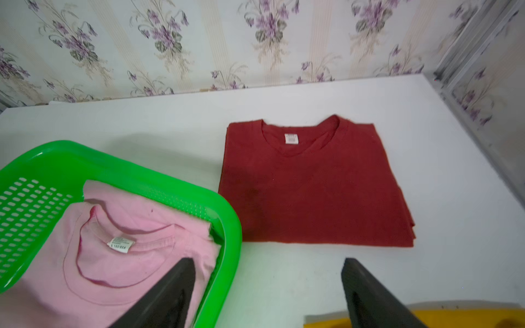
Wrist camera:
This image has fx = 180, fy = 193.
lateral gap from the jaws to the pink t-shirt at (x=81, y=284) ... Left: 25 cm
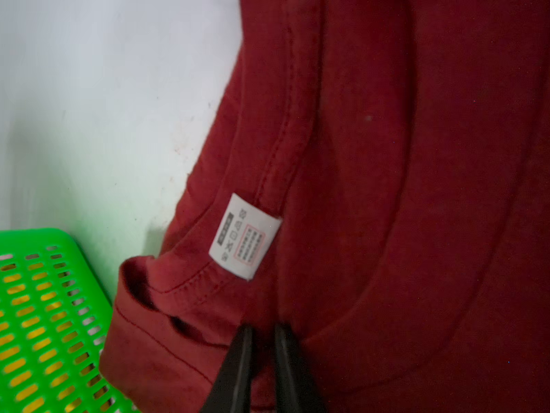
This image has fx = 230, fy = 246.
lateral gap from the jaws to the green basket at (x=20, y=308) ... Left: 16 cm
